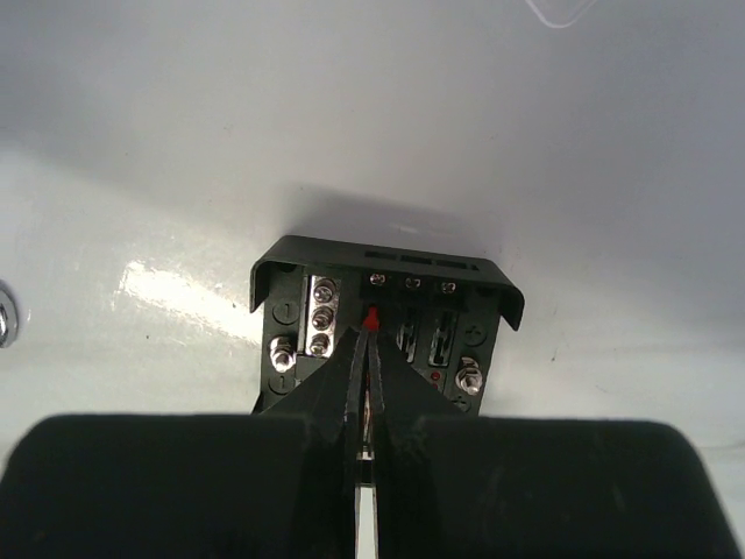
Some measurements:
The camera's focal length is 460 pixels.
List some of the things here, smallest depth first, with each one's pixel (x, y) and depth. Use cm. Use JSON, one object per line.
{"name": "black fuse box", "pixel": [444, 313], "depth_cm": 15.3}
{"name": "silver metal ring", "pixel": [8, 312], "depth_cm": 18.1}

